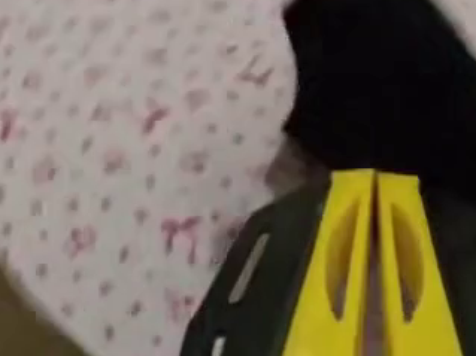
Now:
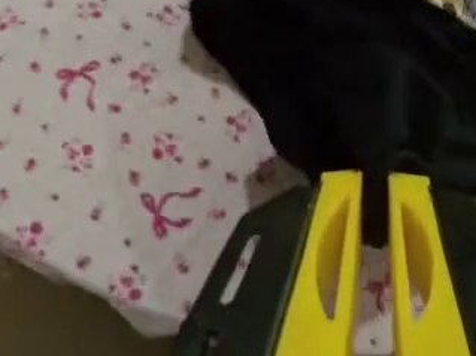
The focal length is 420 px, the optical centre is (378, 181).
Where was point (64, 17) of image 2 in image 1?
[166, 168]
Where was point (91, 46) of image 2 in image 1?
[191, 203]
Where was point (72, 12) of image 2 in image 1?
[173, 164]
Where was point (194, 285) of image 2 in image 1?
out of view
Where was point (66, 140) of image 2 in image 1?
[166, 293]
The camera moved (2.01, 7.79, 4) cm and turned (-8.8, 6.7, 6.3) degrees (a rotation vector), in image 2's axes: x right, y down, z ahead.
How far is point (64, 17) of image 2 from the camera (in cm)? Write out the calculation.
Match in image 1: (166, 168)
Lens distortion: too large to triangulate
Estimated depth ≈ 22.7 cm
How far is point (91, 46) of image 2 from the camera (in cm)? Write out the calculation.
Match in image 1: (191, 203)
Lens distortion: too large to triangulate
Estimated depth ≈ 23.3 cm
